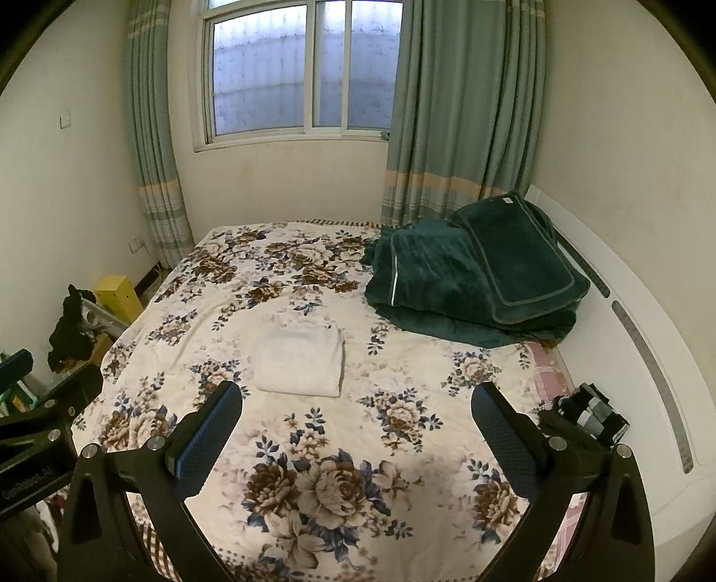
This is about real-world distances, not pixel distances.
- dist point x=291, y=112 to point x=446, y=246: 137.0 centimeters
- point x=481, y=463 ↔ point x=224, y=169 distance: 209.2 centimeters
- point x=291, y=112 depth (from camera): 144.9 centimeters
